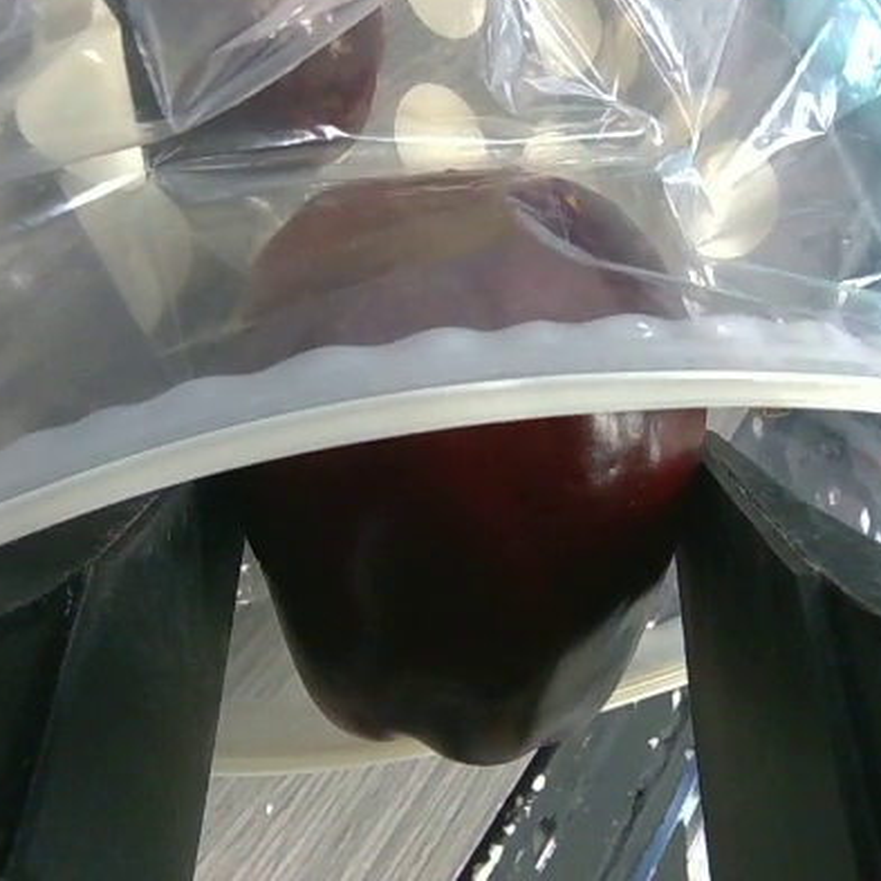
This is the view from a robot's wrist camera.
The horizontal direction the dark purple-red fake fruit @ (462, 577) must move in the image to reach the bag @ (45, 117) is left.
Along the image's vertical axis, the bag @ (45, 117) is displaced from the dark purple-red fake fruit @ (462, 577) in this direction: up.
